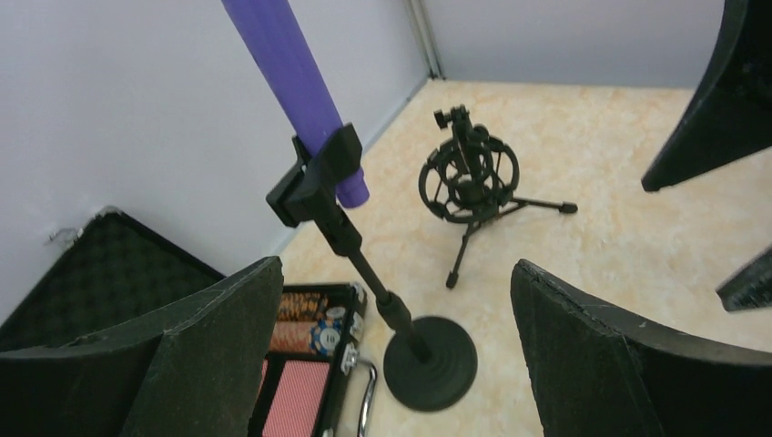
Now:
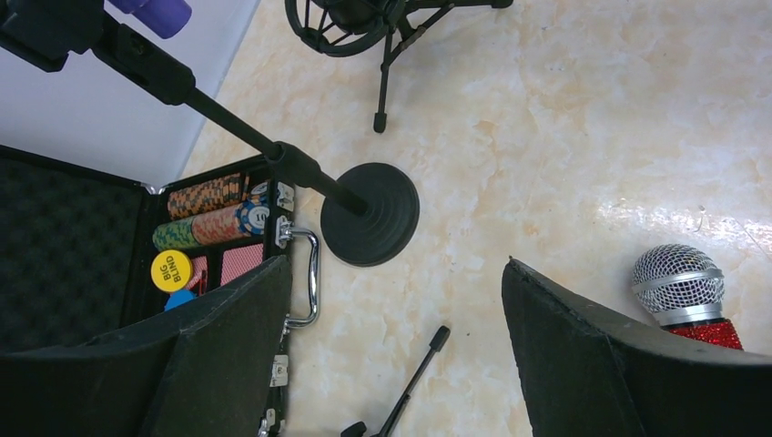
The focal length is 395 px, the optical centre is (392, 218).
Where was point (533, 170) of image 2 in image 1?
hidden
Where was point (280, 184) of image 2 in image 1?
[356, 314]
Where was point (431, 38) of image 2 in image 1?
[504, 224]
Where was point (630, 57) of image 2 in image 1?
[676, 284]
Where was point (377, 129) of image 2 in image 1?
[448, 287]
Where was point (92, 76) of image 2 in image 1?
[226, 187]
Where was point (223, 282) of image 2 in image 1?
[279, 391]
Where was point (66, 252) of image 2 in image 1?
hidden
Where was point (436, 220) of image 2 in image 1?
[491, 384]
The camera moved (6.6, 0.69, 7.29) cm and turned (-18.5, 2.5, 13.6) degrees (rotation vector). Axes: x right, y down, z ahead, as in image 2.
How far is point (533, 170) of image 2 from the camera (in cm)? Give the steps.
In image 1: hidden, so can't triangulate
Depth ≈ 35.3 cm
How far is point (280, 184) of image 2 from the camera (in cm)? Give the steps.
In image 1: (356, 314)
Lens distortion: small
Corrected for the turn = (356, 314) rotated by (18.5, -2.5, -13.6) degrees = (348, 193)
Parallax in x = 348 - 280 = 68 px
Pixels from centre = 348 - 392 = -44 px
Depth = (focal length * move right - pixels from centre * move ahead) / parallax = (395 * 6.6 - (-44) * 7.29) / 68 = (2607 - (-320.76)) / 68 = 2927.76 / 68 = 43.1 cm
